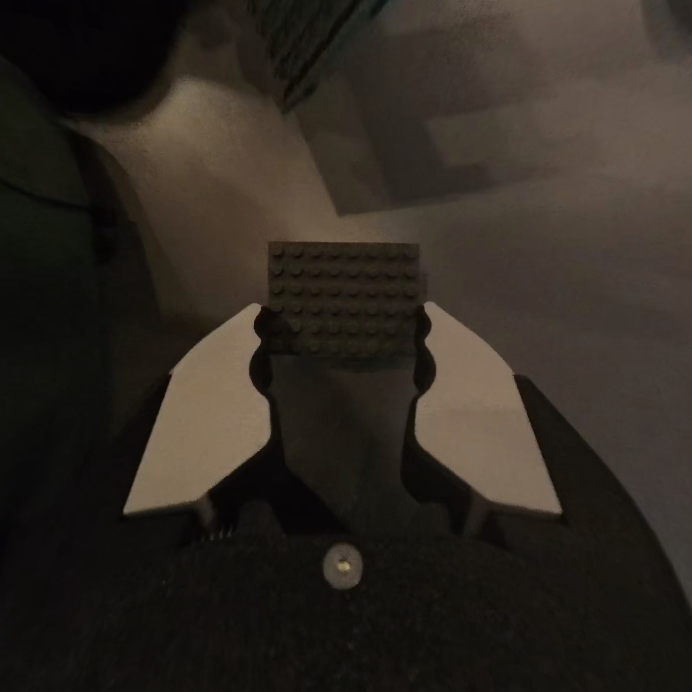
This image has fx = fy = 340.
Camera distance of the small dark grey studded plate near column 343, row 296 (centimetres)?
14.2 centimetres.
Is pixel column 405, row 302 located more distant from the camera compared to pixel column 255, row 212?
No.
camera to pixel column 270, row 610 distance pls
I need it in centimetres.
4.7 centimetres.
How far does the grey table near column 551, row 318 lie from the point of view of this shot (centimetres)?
15.6 centimetres.
